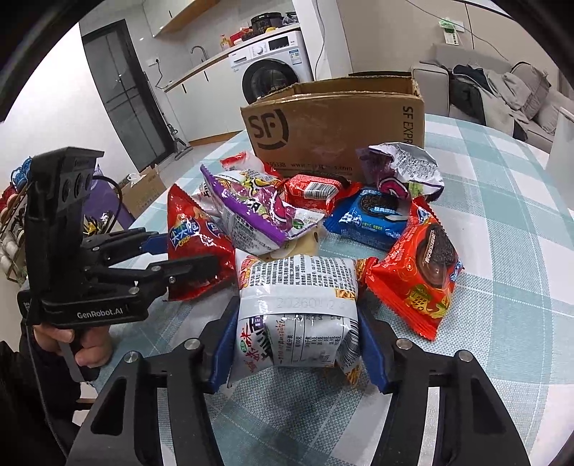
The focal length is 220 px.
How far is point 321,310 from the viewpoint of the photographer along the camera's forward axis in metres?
0.092

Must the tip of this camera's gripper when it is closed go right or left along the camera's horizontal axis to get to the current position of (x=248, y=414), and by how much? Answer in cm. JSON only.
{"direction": "left", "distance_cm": 3.5}

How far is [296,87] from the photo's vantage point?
317 mm

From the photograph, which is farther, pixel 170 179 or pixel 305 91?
pixel 170 179

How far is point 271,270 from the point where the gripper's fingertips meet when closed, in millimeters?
34

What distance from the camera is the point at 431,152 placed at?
0.276m

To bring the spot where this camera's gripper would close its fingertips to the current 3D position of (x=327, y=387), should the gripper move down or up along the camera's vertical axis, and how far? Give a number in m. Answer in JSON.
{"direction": "down", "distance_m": 0.054}

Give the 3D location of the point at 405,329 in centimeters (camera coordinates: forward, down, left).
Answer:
(13.4, 5.7, -7.6)

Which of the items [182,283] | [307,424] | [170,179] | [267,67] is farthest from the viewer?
[170,179]

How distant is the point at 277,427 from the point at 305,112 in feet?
0.924

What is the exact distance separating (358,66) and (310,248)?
256.9 centimetres

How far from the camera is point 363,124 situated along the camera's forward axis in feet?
0.625

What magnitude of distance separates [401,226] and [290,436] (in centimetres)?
17.3

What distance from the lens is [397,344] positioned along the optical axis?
0.074 metres

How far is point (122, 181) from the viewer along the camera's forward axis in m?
1.323

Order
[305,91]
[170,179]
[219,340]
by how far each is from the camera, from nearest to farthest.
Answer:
[219,340]
[305,91]
[170,179]

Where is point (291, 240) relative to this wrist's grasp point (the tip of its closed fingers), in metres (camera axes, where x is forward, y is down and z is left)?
(0.049, -0.042, 0.006)

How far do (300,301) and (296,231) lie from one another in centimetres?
8.4

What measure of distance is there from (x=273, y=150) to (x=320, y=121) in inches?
3.13

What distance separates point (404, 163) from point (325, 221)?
0.089 metres

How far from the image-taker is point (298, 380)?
5.08 inches

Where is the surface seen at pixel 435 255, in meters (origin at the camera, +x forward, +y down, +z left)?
(0.124, 0.005, -0.091)

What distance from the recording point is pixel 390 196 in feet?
0.601

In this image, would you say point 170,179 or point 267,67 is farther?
point 170,179

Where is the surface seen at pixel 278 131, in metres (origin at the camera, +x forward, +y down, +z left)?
(0.239, -0.141, 0.023)

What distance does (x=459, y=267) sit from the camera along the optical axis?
12.9 cm
